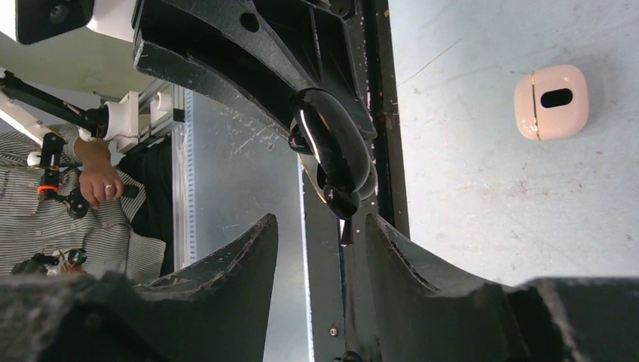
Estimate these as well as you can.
Operator: how far to the black case at (331, 155) from the fingertips
I need it in centimeters.
Robot: 3.5 cm
Operator: If the gripper moves 5 cm in the direction it points, is it still short of the small white rounded case at (551, 102), or not? True or false?
Robot: True
Operator: How far do I shift left or right to line up with the small white rounded case at (551, 102), in centimeters?
Robot: Right: 16.6 cm
